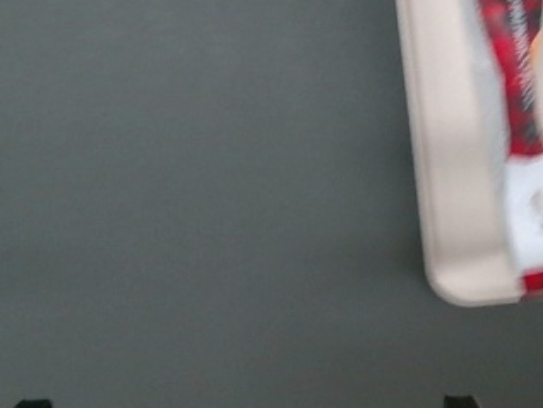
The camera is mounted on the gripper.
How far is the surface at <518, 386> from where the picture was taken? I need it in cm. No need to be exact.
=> Close to 53 cm.
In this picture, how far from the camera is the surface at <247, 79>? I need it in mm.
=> Close to 495 mm.
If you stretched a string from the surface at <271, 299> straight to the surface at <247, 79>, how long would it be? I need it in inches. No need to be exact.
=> Looks like 7 in.
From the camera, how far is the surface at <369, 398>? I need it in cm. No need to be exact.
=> That's 55 cm.
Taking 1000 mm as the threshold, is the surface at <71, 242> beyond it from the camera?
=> no
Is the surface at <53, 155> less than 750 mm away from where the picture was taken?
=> yes
